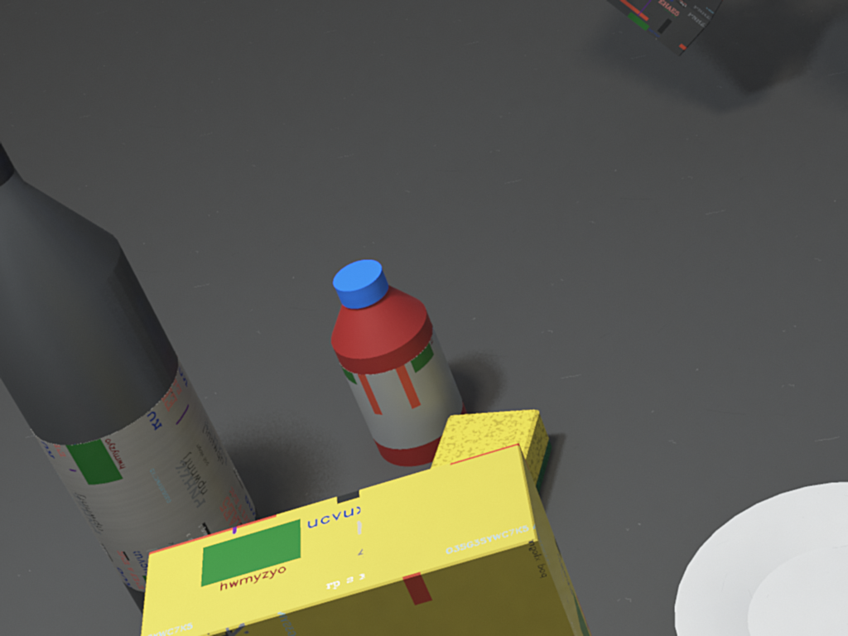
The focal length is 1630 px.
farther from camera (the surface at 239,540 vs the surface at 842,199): surface at 842,199
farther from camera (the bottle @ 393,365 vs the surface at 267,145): surface at 267,145
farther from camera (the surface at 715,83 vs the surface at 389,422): surface at 715,83
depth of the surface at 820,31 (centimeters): 127.2
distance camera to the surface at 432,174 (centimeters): 128.5
